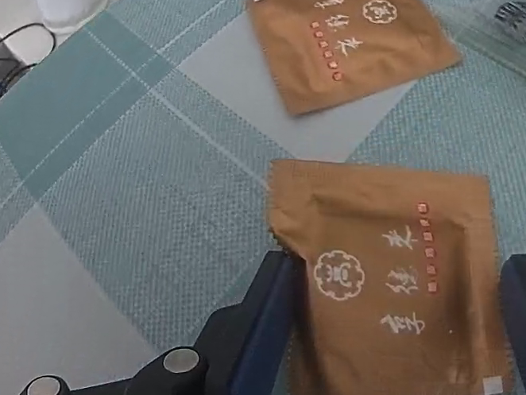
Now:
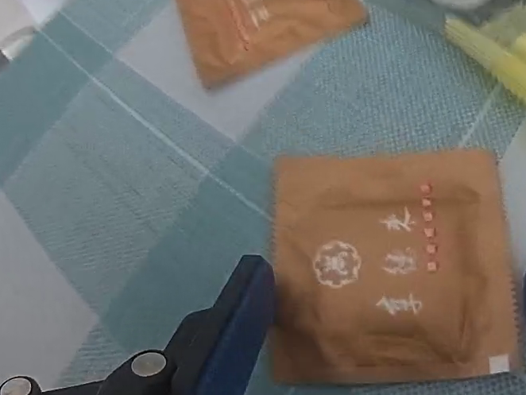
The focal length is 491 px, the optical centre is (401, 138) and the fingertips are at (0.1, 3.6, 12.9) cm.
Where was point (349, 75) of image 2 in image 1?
[445, 117]
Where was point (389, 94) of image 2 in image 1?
[488, 140]
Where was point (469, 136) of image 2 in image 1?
out of view
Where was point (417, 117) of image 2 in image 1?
[517, 165]
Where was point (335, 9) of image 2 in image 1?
[427, 46]
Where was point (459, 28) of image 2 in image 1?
out of view
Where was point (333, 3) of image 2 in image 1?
[424, 40]
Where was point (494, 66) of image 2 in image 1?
out of view
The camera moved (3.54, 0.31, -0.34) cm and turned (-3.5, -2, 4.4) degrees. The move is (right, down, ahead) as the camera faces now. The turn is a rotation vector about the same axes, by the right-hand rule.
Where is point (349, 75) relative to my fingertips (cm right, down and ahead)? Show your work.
Same point in image 1: (445, 117)
Lens distortion: small
With the camera's turn undone = (445, 117) rotated by (3.5, 2, -4.4) degrees = (460, 83)
Parallax in x = 460 - 349 = 111 px
Pixels from centre = 460 - 401 = 59 px
Depth = (focal length * move right - pixels from centre * move ahead) / parallax = (491 * 3.54 - 59 * (-0.34)) / 111 = (1738.14 - (-20.06)) / 111 = 1758.2 / 111 = 15.8 cm
Right of the camera = (x - centre x) * depth / focal length = (349 - 401) * 15.8 / 491 = -1.7 cm
Down from the camera = (y - centre y) * depth / focal length = (75 - 138) * 15.8 / 491 = -2.0 cm
Offset = (right, down, depth) - fingertips = (-1.7, -2.0, 15.8) - (0.1, 3.6, 12.9) = (-1.8, -5.6, 2.9) cm
Is that point where the fingertips would close? no
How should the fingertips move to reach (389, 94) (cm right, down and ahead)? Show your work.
Same point in image 1: (488, 140)
Lens distortion: small
With the camera's turn undone = (488, 140) rotated by (3.5, 2, -4.4) degrees = (505, 103)
Parallax in x = 505 - 389 = 116 px
Pixels from centre = 505 - 401 = 104 px
Depth = (focal length * move right - pixels from centre * move ahead) / parallax = (491 * 3.54 - 104 * (-0.34)) / 116 = (1738.14 - (-35.36)) / 116 = 1773.5 / 116 = 15.3 cm
Right of the camera = (x - centre x) * depth / focal length = (389 - 401) * 15.3 / 491 = -0.4 cm
Down from the camera = (y - centre y) * depth / focal length = (94 - 138) * 15.3 / 491 = -1.4 cm
Offset = (right, down, depth) - fingertips = (-0.4, -1.4, 15.3) - (0.1, 3.6, 12.9) = (-0.5, -5.0, 2.4) cm
Is that point where the fingertips would close? no
